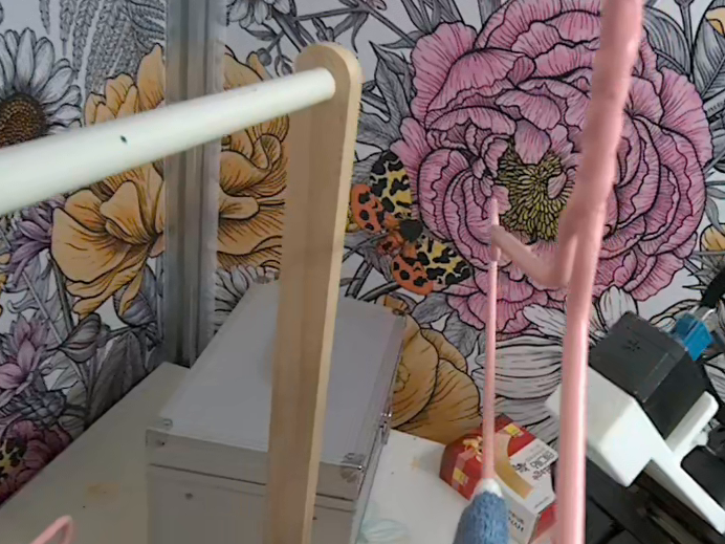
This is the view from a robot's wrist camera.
1. How far is the point at [336, 214] beyond the point at [696, 394] as seen from the camera? In centimeters, please. Leave out the unit.
13.5
2. depth from camera for the point at [687, 381]
In centimeters, please. Leave out the unit.
21.9
3. Work out how far the point at [675, 186] is from the camera's viewpoint. In centimeters, please. Leave out the unit.
69.8
4. Estimate the camera's range to the point at [375, 92]. In centimeters, please. Leave out the unit.
78.2
5. Could you estimate how far the point at [73, 325] is from the camera? In centimeters, please. Leave out the unit.
78.2
